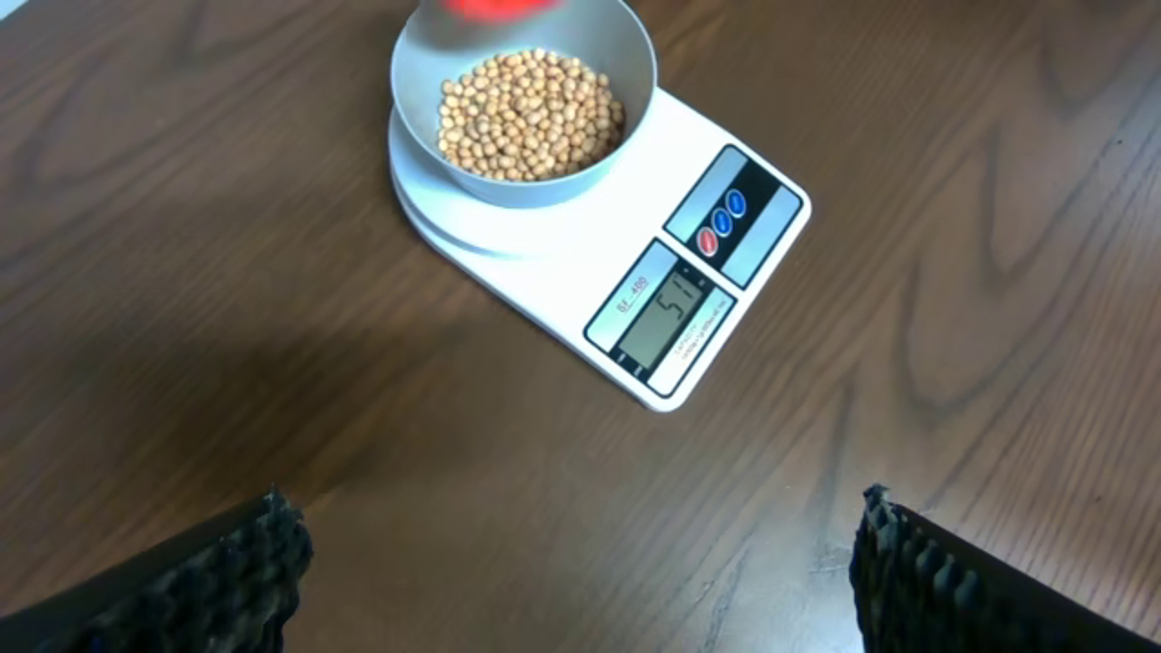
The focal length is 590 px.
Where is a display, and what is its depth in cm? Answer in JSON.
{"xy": [672, 307], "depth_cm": 30.8}
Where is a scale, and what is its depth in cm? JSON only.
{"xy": [635, 265], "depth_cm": 30.9}
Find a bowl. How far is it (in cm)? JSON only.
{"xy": [590, 29], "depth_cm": 29.9}
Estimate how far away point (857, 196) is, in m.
0.353
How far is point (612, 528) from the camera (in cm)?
29.2
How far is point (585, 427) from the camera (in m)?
0.305
